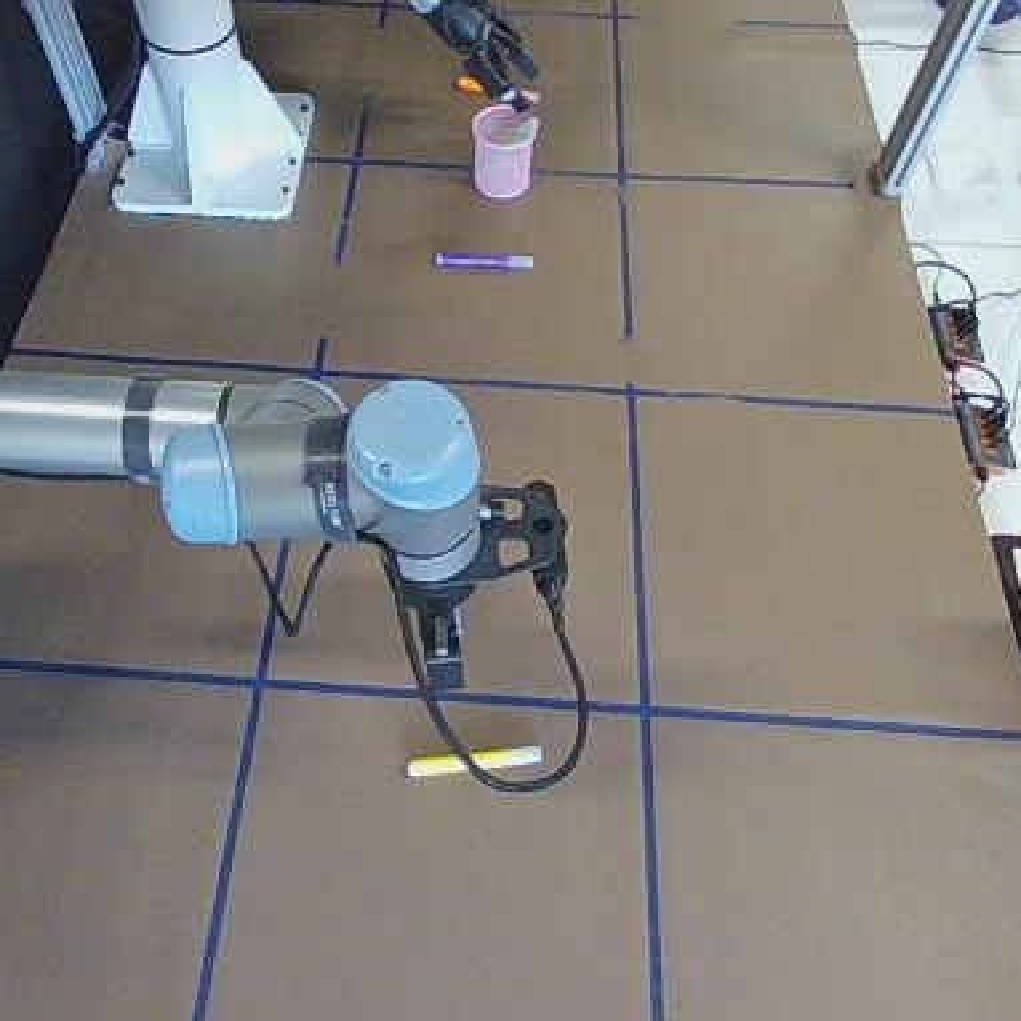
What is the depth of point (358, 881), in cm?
91.4
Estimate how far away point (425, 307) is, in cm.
131.7
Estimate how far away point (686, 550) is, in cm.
111.2
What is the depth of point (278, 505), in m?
0.595
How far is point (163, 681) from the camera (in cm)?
102.4
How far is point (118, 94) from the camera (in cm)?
140.6
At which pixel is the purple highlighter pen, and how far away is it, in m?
(446, 257), 1.360 m
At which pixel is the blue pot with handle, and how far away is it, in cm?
(1017, 1), 176.5 cm
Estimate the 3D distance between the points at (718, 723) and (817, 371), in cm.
49.3
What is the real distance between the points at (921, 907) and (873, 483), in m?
0.456
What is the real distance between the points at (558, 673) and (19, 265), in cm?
101.7
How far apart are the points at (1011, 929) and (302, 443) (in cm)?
80.6
